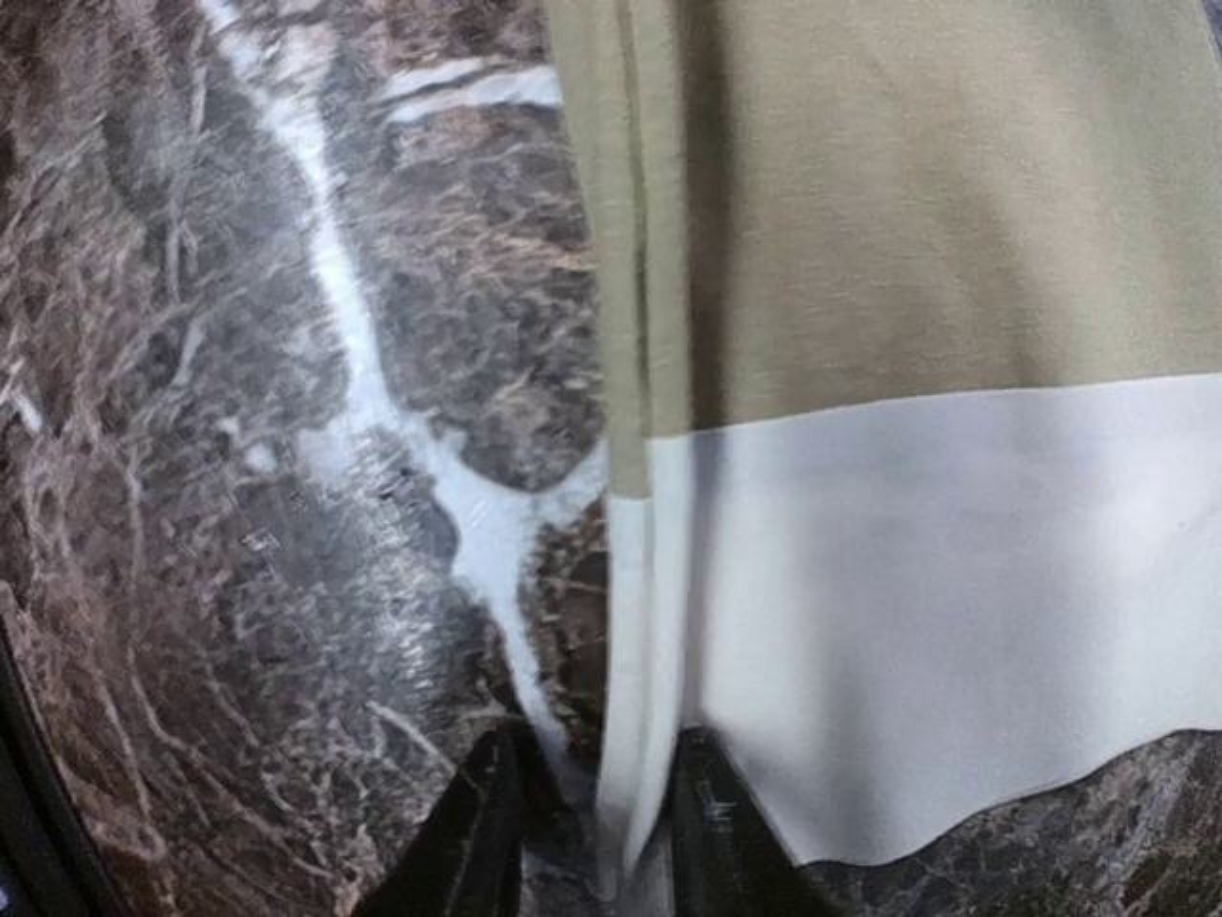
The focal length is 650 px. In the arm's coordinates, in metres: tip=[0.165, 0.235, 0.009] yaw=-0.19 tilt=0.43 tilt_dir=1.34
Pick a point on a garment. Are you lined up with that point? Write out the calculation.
Garment: at (909, 237)
Spot straight below the gripper: (595, 789)
Error right in the image ≈ 0.047 m
Error up in the image ≈ 0.084 m
Image right, in the arm's axes = (cos(yaw), sin(yaw)) = (cos(-0.19), sin(-0.19)) = (0.982, -0.189)
Image up, in the arm's axes = (-sin(yaw), cos(yaw)) = (0.189, 0.982)
Move = error right × image right + error up × image up = 0.047 × (0.982, -0.189) + 0.084 × (0.189, 0.982) = (0.062, 0.074) m
Goal = tip + move = (0.165, 0.235) + (0.062, 0.074) = (0.227, 0.309) m
Distance to move = √(0.062² + 0.074²) = 0.097 m
Lined up (within 0.02 m)? 0.097 ≥ 0.02, so no
